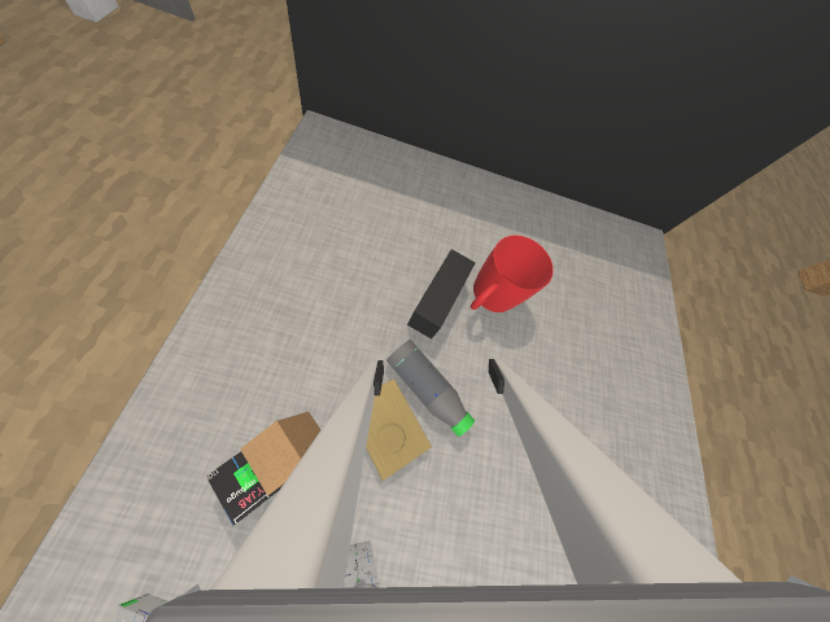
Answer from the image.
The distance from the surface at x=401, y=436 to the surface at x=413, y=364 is 3 in.
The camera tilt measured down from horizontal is 64 deg.
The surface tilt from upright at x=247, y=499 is 90 deg.
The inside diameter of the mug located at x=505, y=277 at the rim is 3 in.
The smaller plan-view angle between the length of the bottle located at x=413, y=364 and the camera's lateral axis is 48 deg.
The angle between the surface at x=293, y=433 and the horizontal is 71 deg.
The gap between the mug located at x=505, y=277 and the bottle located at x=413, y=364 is 4 in.
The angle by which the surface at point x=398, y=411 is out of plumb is 90 deg.
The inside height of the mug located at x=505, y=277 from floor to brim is 3 in.
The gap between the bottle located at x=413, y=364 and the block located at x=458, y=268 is 1 in.
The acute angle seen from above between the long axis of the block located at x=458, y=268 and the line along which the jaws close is 61 deg.
